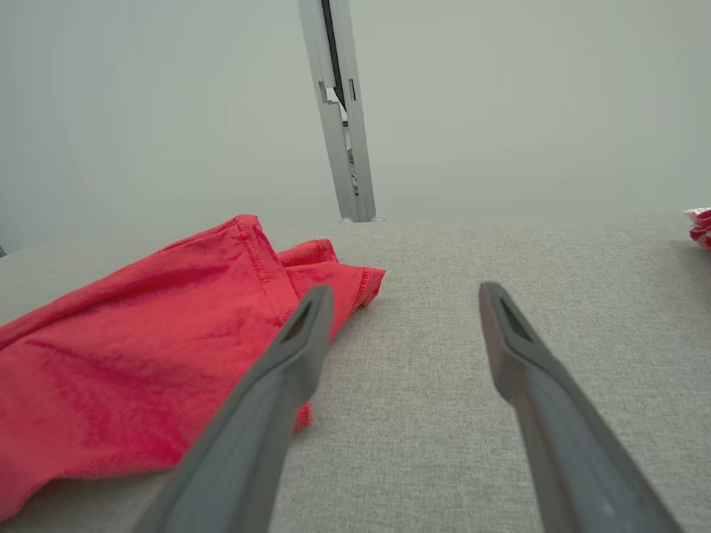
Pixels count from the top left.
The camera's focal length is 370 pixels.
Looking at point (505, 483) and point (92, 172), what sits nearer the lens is point (505, 483).
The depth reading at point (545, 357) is 3.0 in.
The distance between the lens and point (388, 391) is 8.7 in.
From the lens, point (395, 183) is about 28.5 in away.
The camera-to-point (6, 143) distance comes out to 33.5 in.
